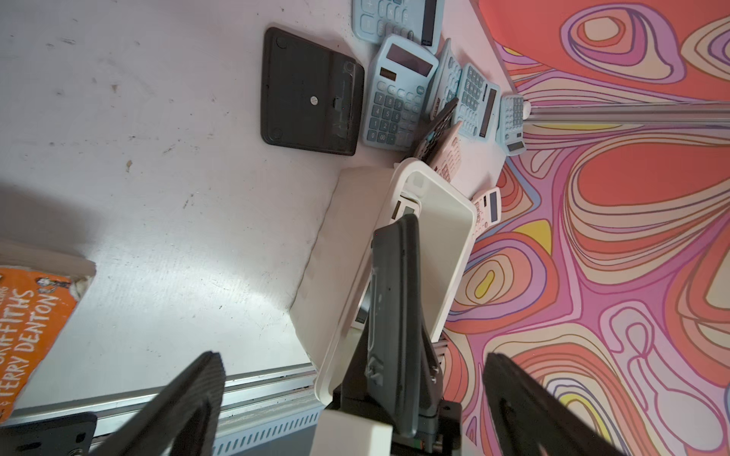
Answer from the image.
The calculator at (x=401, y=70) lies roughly 16 in from the fingertips.
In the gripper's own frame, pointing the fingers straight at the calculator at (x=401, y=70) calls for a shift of 2 in right and 4 in up.
